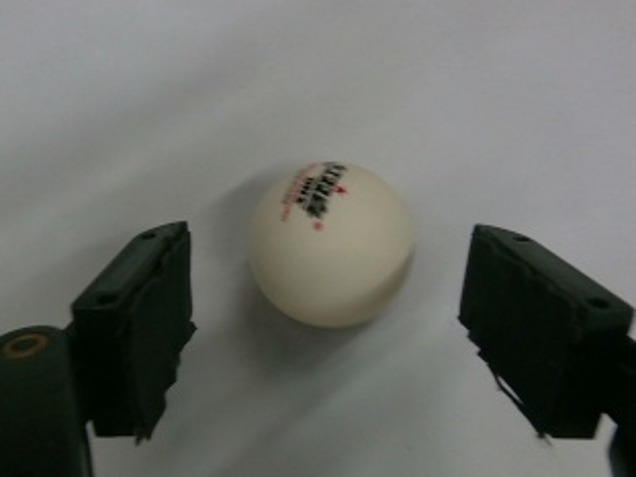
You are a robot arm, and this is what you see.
Question: Compute the depth of pixel (371, 461) in camera coordinates. Measure in meters.
Answer: 0.122 metres.

Question: Looking at this photo, what's the depth of pixel (399, 330) (meters)?
Answer: 0.129 metres.

Question: is pixel (260, 25) further away than 0.1 metres from cam
Answer: Yes.

Question: Could you estimate how far pixel (510, 293) is from the camera (meters)?
Answer: 0.084 metres.

Question: From where the camera is, is pixel (622, 148) the more distant one compared to pixel (125, 320)?
Answer: Yes.

